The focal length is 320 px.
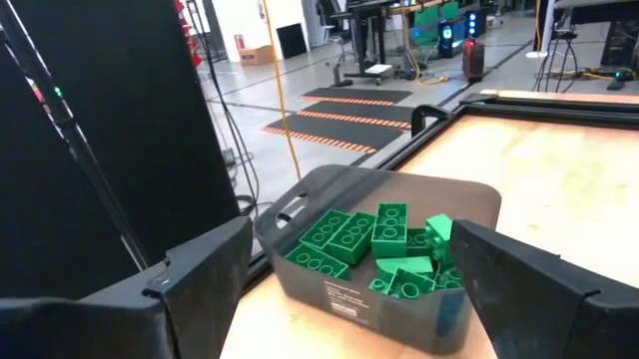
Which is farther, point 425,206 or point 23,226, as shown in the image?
point 23,226

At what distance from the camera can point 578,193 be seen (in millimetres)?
390

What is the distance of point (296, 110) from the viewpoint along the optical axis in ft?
11.56

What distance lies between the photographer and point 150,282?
0.207 feet

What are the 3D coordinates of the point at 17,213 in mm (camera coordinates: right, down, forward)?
(-935, 96, 983)

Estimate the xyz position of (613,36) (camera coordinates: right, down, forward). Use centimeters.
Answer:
(271.3, -136.5, 298.7)

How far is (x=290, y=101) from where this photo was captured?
3.85 metres

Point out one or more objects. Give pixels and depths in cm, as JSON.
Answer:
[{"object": "green bin", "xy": [399, 289], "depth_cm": 25.5}]

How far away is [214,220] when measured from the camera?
1.51 meters

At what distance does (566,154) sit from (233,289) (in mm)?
548

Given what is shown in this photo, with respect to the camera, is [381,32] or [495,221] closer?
[495,221]

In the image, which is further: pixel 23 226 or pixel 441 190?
pixel 23 226

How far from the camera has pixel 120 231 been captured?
1.16 meters

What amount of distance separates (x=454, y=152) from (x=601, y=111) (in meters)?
0.27

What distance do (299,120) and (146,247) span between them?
7.241ft

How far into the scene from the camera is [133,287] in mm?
61

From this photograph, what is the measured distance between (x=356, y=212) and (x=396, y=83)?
3.70 m

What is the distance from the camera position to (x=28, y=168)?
37.73 inches
